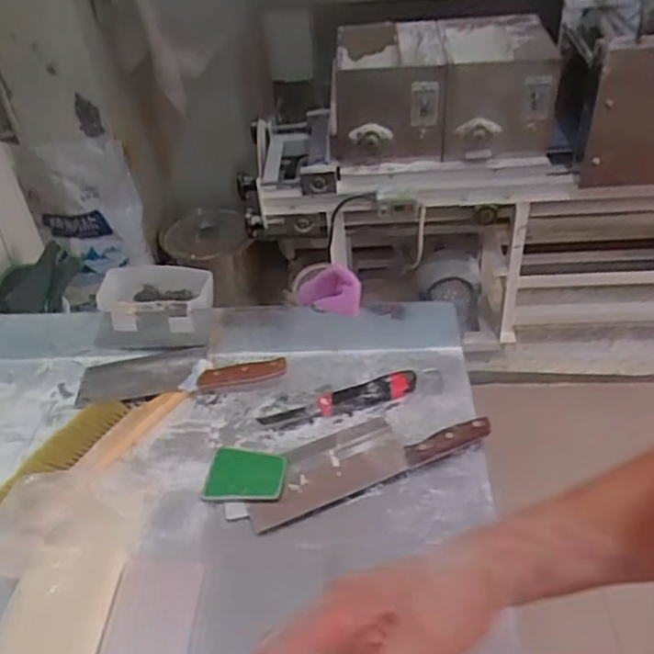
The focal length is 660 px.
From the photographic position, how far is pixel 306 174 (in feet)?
5.60

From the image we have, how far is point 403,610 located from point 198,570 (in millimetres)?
457

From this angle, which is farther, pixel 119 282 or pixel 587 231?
pixel 587 231

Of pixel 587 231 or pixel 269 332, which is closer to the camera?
pixel 269 332

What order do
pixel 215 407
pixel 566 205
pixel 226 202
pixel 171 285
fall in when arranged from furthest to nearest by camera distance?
pixel 226 202 → pixel 566 205 → pixel 171 285 → pixel 215 407

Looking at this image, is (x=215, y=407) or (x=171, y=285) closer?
(x=215, y=407)

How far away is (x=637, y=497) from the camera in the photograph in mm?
388

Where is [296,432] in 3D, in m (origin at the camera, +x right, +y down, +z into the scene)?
(-0.042, 0.144, 0.906)

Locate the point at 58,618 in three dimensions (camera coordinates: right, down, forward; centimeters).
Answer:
(-27.8, 30.2, 68.7)

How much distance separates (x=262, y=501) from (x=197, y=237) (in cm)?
156.7

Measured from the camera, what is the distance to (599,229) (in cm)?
240.6

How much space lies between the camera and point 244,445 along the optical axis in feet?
2.91

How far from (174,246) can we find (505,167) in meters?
1.10

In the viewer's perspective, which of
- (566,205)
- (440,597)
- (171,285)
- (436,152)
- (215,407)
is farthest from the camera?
(566,205)

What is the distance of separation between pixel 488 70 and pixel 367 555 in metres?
1.25

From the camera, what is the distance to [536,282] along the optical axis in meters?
2.15

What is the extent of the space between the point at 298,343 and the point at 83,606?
47.1 cm

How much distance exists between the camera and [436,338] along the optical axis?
1049 mm

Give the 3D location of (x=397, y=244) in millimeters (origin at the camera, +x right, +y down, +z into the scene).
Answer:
(246, -288, 2325)

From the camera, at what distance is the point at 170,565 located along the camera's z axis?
73.3 cm

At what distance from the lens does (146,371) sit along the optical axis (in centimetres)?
99.4

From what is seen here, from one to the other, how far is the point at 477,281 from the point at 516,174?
568 mm

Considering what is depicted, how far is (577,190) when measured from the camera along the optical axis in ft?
5.82
